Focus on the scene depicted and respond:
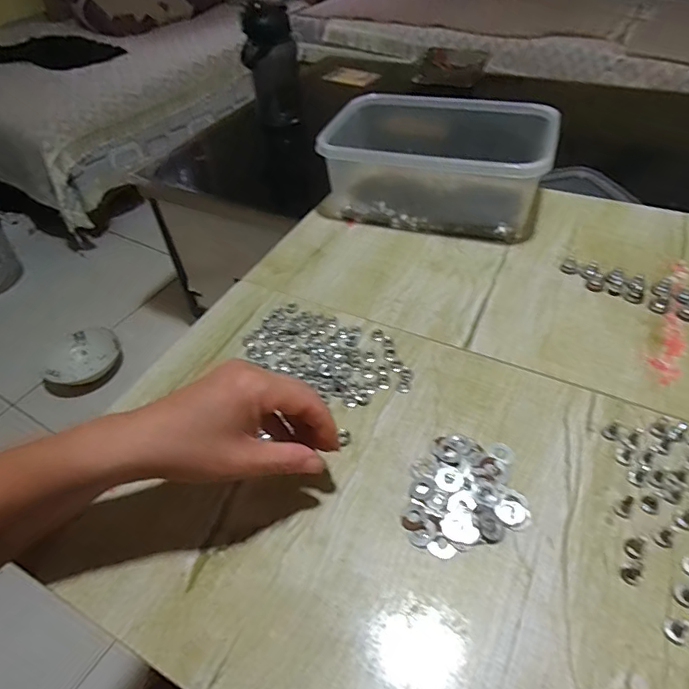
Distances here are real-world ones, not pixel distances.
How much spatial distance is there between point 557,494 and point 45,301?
1.444 metres

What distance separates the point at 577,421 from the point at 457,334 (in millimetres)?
122

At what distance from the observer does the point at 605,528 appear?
311mm

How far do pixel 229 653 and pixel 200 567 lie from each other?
0.053m

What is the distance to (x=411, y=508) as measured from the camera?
0.327 metres

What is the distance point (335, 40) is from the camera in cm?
164.1

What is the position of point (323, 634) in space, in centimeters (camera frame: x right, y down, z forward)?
(-1.2, 16.7, 28.1)

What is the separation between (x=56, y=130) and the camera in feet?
3.925

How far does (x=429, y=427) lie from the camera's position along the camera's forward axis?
0.372 m

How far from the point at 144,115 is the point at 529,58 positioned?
1.103 m

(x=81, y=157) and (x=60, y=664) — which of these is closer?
(x=60, y=664)

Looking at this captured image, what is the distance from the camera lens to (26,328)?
1394mm

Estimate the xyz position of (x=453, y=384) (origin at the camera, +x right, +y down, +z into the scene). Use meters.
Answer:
(0.088, 0.033, 0.397)

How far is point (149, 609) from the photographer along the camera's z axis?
0.294 metres

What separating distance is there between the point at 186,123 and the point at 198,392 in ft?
4.722

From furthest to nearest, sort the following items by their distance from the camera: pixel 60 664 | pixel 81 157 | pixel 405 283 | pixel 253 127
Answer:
pixel 81 157 → pixel 253 127 → pixel 60 664 → pixel 405 283

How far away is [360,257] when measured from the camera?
522mm

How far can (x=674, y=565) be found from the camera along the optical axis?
0.293 metres

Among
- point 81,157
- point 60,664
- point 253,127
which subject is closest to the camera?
point 60,664

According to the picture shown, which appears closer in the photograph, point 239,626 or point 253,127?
point 239,626

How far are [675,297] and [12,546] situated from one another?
0.539 m

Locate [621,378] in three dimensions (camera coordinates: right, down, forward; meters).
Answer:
(0.221, 0.027, 0.390)
